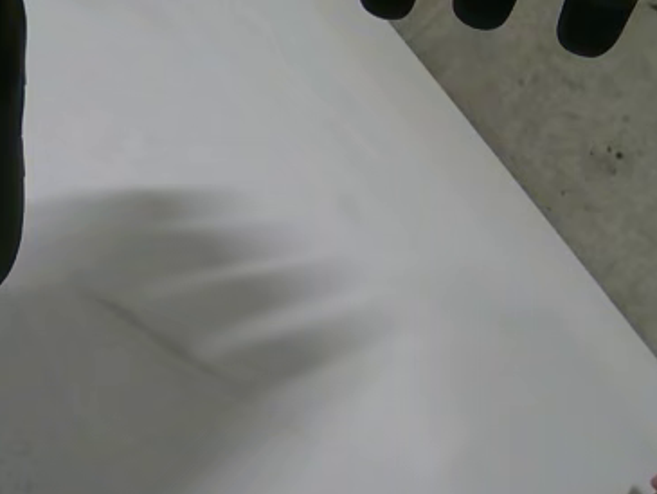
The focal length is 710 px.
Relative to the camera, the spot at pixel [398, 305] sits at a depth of 31.6 centimetres.
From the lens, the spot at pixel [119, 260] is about 20.6 centimetres away.
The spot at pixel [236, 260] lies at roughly 24.9 centimetres from the camera.
